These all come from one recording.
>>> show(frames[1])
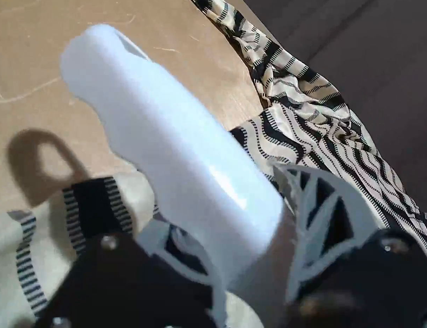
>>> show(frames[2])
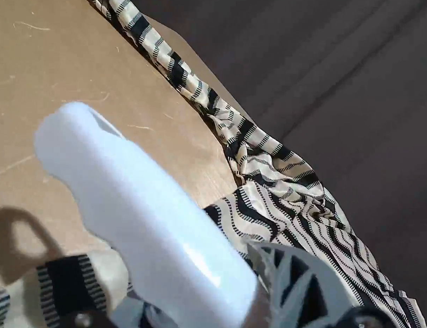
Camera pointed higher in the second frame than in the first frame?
yes
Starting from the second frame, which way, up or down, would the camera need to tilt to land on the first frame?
down
